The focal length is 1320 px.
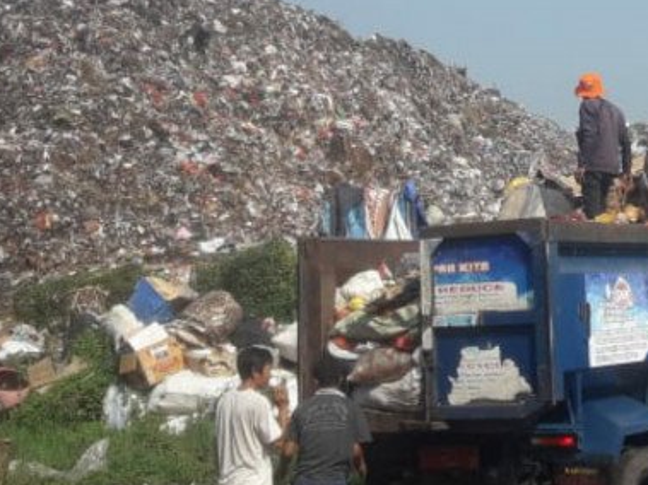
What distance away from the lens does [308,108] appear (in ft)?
71.9

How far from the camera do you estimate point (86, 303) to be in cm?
1539

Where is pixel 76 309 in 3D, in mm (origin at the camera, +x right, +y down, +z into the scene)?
(-2826, 769, 15178)

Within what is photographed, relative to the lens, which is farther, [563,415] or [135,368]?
[135,368]

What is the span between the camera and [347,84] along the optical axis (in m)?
23.7

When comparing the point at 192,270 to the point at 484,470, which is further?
the point at 192,270

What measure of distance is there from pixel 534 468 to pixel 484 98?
21.1 metres

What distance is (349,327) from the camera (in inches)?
330

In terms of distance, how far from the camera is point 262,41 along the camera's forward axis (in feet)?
76.8

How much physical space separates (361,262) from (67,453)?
11.5 ft

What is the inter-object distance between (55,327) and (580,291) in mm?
9033

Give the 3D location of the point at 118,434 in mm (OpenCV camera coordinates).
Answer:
(-1737, 1630, 11282)

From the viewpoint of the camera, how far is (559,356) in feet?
24.3

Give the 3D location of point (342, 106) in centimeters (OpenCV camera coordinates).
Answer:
(33, -234, 2268)

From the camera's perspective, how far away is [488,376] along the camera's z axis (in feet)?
25.2

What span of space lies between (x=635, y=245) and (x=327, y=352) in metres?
2.08

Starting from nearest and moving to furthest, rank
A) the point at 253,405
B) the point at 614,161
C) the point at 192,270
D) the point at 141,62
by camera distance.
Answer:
the point at 253,405 → the point at 614,161 → the point at 192,270 → the point at 141,62

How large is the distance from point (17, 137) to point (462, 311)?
42.0 ft

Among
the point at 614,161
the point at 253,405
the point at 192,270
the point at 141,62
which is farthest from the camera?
the point at 141,62

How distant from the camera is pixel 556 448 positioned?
7.57m

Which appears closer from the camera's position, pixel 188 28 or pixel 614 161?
pixel 614 161

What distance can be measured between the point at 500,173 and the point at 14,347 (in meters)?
11.6

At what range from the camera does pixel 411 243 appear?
9352 mm
